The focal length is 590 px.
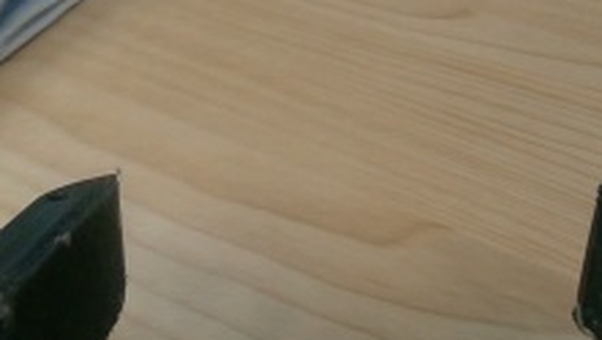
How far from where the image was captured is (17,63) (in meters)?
0.184

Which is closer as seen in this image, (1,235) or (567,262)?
(1,235)

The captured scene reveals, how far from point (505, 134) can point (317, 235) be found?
0.225ft

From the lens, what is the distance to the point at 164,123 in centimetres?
17.1

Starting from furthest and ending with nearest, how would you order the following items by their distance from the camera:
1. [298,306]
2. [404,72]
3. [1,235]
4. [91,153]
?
[404,72] → [91,153] → [298,306] → [1,235]

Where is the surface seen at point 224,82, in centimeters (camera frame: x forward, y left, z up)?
(18.3, 2.4, 2.7)

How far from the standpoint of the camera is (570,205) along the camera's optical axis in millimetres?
160

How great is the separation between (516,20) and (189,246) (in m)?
0.147

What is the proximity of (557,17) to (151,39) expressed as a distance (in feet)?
0.477

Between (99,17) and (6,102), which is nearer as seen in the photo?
(6,102)

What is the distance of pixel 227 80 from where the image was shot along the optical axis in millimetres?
185

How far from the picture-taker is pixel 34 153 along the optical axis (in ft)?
0.525

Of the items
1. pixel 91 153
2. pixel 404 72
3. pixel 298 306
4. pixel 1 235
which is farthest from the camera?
pixel 404 72

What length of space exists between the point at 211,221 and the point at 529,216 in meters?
0.083

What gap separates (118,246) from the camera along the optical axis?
9.4cm

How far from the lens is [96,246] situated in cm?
8.6

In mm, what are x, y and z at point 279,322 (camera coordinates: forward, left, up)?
(132, 5, -34)

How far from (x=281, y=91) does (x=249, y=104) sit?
12mm

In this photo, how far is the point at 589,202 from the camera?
0.529 feet

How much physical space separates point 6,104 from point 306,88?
0.291 feet

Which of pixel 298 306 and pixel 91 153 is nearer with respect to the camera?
pixel 298 306

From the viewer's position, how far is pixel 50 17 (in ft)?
0.644

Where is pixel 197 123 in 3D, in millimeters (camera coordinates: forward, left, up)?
(172, 30, 13)
